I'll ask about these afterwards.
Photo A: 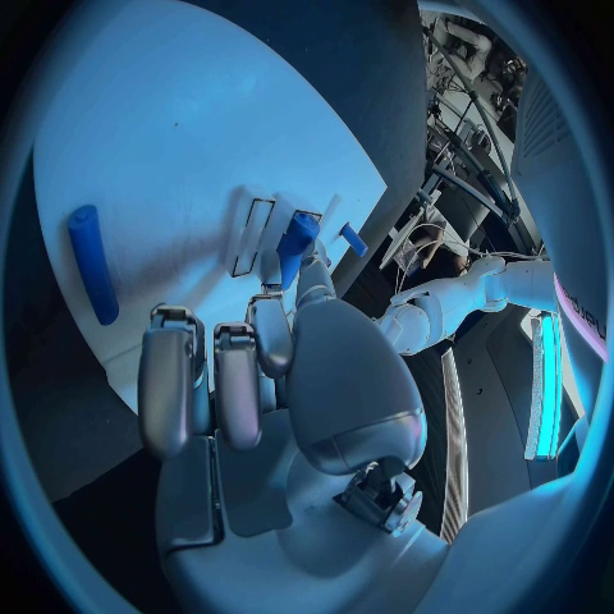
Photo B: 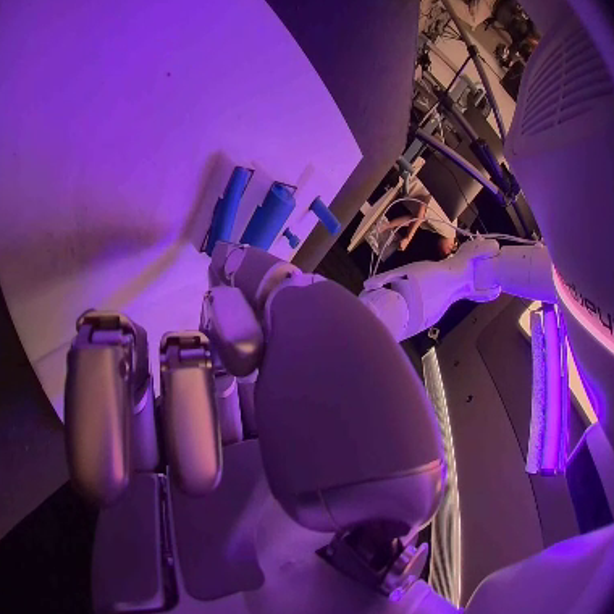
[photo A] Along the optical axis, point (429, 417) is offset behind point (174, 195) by 133.0 centimeters.
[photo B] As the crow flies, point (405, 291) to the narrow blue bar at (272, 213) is 32.1 centimeters.
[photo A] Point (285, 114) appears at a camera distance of 7.6 centimeters.
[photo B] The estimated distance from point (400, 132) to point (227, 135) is 46.0 centimeters.
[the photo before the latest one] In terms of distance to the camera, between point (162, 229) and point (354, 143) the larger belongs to point (354, 143).
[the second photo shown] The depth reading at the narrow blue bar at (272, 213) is 14.5 centimeters.
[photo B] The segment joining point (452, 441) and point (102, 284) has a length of 261.1 centimeters.
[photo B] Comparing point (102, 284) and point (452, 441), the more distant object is point (452, 441).
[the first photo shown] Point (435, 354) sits 236.0 centimeters from the camera.
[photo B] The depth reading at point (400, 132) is 40.3 centimeters.
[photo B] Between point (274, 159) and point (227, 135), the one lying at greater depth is point (274, 159).
